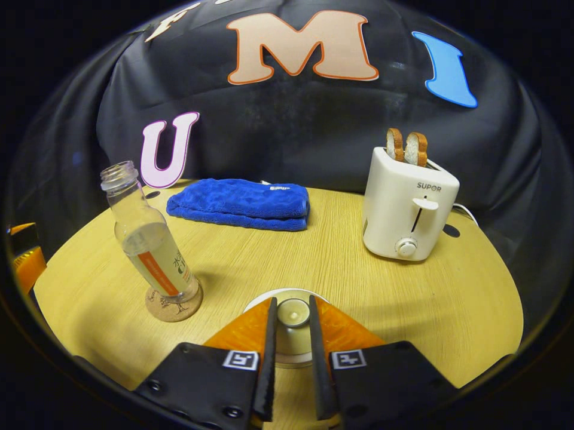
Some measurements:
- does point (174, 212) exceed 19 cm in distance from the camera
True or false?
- true
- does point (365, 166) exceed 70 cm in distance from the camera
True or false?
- false
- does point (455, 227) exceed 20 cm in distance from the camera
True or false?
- true
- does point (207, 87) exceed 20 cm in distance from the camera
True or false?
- true
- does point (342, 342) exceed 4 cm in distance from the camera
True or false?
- true
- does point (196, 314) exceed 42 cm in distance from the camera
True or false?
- false
